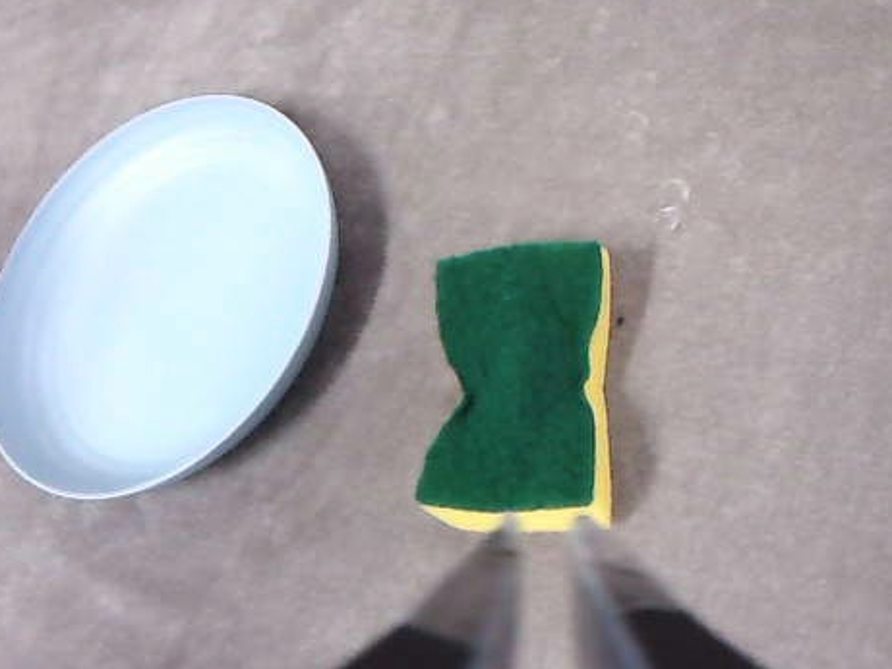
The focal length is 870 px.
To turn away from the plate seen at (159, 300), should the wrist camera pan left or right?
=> Right.
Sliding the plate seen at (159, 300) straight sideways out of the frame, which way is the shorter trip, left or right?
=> Left.
